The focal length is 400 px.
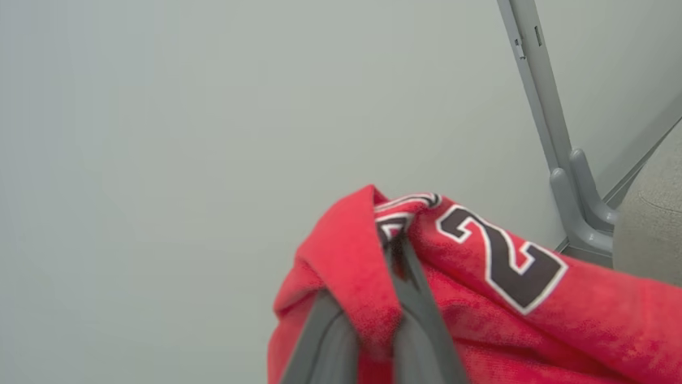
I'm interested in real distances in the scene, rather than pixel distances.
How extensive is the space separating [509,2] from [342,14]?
323 mm

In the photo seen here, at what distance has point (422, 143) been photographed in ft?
1.973

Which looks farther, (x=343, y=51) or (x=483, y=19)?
(x=483, y=19)

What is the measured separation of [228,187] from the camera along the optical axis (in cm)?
47.9

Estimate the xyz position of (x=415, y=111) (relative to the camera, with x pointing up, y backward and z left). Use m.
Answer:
(0.120, -0.587, -0.112)

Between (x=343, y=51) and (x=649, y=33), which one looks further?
(x=649, y=33)

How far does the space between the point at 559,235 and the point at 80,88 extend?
0.830 m

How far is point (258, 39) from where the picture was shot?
0.463 meters

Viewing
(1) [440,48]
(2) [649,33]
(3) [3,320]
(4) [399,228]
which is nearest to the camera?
(4) [399,228]

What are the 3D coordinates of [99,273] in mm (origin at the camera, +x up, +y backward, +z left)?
(-87, -429, 259)

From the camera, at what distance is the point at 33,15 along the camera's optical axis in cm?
36.0

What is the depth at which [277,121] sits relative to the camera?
49.3cm

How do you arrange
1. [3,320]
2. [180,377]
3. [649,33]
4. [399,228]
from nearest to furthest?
[399,228] < [3,320] < [180,377] < [649,33]

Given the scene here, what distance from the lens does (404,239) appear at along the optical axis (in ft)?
0.325

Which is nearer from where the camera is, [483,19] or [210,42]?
[210,42]

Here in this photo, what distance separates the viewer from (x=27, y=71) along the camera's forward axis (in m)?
0.365

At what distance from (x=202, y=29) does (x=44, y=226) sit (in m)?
0.257

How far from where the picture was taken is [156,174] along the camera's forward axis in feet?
1.436

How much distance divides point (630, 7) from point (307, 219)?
0.798 m

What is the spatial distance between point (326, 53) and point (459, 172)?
29.1 cm

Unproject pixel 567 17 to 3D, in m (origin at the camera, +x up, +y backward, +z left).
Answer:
(0.319, -0.699, -0.411)

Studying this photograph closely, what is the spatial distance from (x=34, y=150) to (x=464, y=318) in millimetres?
433

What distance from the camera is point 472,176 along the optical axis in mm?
657
